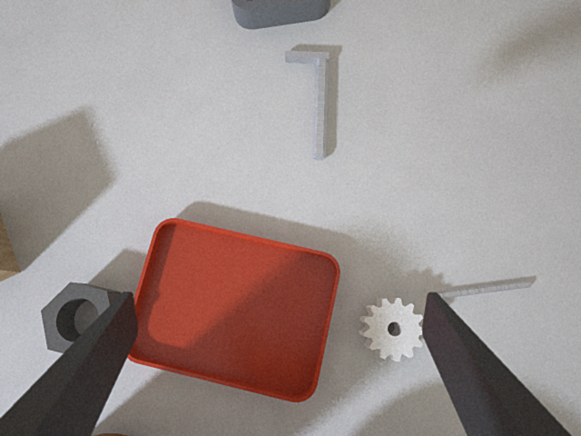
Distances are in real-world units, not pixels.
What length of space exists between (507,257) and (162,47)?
0.884 ft

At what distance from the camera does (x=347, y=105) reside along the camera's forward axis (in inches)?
11.26

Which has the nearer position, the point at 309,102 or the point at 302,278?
the point at 302,278

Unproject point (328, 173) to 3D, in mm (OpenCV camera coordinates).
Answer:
(25, -29, 277)

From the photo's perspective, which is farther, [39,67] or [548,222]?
[39,67]

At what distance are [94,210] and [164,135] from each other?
0.07 metres

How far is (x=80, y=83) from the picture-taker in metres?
0.29

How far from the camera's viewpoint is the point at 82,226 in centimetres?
27.1

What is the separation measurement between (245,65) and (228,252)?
0.426 feet

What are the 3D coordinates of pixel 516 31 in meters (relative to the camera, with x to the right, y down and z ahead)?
(0.159, -0.131, 0.296)

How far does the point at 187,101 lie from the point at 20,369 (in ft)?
0.65

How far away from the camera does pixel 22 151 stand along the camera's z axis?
0.28 metres

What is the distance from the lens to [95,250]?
10.55 inches

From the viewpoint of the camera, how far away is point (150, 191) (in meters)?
0.28

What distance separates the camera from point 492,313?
0.26 m

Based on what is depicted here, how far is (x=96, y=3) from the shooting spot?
303 mm

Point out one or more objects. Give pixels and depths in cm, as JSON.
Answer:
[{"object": "gear", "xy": [400, 332], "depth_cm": 24.0}, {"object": "tray", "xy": [234, 309], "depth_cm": 25.7}, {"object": "hex key", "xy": [319, 95], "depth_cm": 27.9}, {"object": "nut", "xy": [66, 312], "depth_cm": 24.9}]
